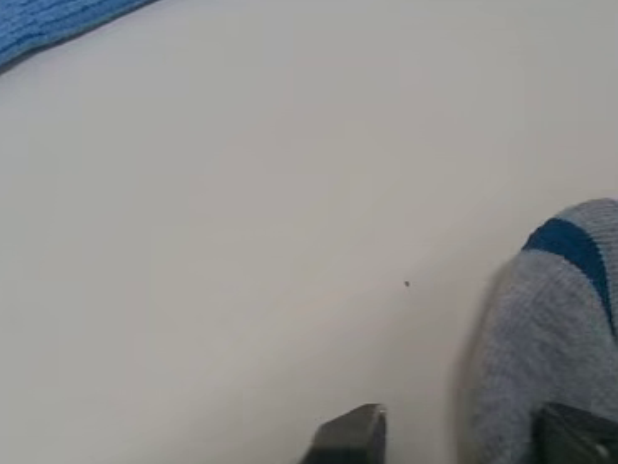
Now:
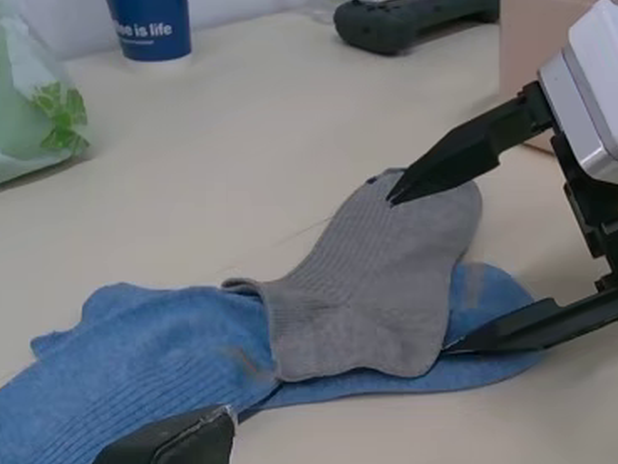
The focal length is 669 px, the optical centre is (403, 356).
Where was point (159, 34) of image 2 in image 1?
out of view
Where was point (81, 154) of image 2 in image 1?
out of view
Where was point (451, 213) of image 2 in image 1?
out of view
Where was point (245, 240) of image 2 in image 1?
out of view
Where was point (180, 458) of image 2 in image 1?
on the gripper
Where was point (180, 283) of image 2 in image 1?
out of view
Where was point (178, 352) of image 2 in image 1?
out of view
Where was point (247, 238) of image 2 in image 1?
out of view
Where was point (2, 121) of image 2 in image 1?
out of view
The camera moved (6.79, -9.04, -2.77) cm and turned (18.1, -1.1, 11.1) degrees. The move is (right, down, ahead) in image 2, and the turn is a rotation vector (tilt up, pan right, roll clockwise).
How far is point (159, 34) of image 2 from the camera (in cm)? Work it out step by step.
In image 1: out of view, so can't triangulate
Depth ≈ 55.5 cm
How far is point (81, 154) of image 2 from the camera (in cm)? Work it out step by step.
In image 1: out of view, so can't triangulate
Depth ≈ 44.1 cm
